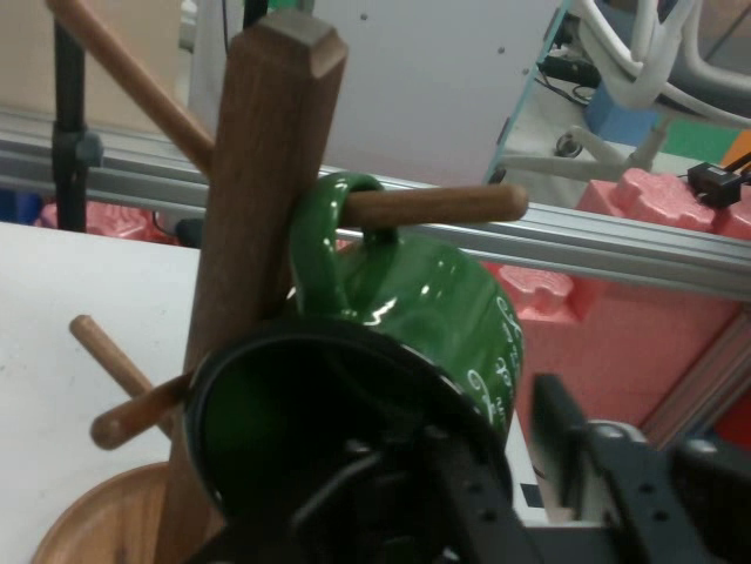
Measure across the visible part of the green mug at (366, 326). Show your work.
True span ≈ 9.4 cm
Opposite edges: (202, 363), (505, 296)
Span in pixels = √((505 − 202)² + (363 − 296)²) = 310 px
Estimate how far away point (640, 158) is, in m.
1.78
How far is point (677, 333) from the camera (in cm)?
113.5
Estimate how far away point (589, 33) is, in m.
1.67
